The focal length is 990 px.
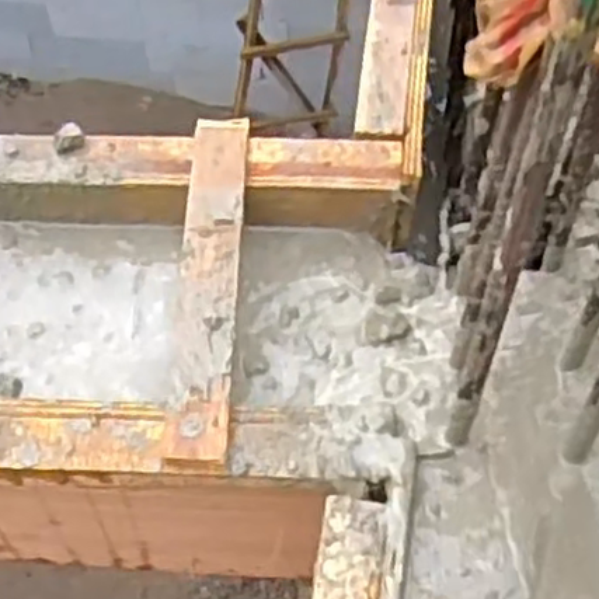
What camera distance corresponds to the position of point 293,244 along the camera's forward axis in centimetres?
79.0

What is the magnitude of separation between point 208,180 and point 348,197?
0.107 meters

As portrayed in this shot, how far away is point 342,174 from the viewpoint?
2.474 feet

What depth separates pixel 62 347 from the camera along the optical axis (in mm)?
737

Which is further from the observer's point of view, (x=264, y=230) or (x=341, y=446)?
(x=264, y=230)

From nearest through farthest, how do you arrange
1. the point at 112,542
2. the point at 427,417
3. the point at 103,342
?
the point at 427,417 → the point at 103,342 → the point at 112,542

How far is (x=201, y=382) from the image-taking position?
2.122ft

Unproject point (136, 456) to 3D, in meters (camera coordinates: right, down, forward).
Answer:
(-0.105, 0.102, 0.635)

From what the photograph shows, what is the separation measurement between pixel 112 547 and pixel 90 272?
0.269 metres

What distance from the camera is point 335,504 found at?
0.616 metres

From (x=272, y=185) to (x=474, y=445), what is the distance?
0.243 m

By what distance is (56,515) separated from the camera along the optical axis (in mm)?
838

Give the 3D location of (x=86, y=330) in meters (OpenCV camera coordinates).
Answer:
(-0.163, 0.024, 0.747)

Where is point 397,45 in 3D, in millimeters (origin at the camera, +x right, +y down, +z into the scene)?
(78, -205, 813)

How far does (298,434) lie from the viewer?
25.41 inches

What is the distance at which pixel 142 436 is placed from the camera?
2.102 ft

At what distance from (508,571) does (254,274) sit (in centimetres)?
29.0

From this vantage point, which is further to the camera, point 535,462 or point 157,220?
point 157,220

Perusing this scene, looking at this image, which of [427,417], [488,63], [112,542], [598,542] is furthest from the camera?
[112,542]

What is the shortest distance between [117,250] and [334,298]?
179mm

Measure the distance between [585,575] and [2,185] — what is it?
0.490 m

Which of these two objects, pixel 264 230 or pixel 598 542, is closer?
pixel 598 542

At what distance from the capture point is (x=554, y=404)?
0.669 metres
